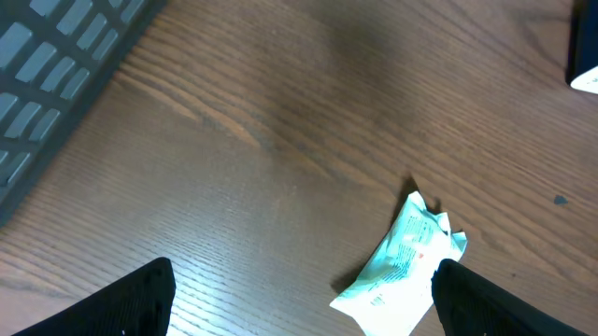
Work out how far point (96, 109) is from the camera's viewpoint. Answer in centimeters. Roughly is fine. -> 27 cm.
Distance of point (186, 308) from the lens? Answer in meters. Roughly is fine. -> 0.27 m.
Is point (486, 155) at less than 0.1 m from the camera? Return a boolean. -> False
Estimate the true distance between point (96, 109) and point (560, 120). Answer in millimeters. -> 474 mm.
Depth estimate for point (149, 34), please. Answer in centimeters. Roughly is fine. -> 28 cm.
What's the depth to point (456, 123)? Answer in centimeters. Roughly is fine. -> 32 cm.
